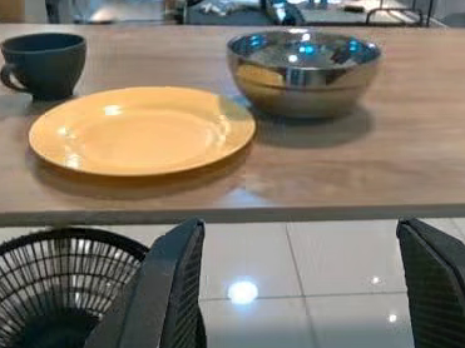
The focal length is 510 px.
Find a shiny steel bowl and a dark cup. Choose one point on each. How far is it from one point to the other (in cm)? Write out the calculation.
Shiny steel bowl: pixel (316, 81), depth ≈ 50.2 cm
Dark cup: pixel (58, 71), depth ≈ 56.7 cm
Difference across the image ≈ 28.0 cm
Depth difference = 56.7 − 50.2 = 6.5 cm
Total distance = √(difference across the image² + depth difference²) = √(28.0² + 6.5²) = 28.7 cm
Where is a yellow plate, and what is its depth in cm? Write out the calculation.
Location: (124, 132)
Edge pixels: (30, 132), (253, 132)
Size in pixels = 253 − 30 = 223 px
Physical size ≈ 20.0 cm
Distance = focal length × physical size ÷ size in pixels = 510 × 20.0 ÷ 223 = 45.7 cm
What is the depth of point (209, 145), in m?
0.450
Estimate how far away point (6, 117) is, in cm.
52.5
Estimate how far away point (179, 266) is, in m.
0.086
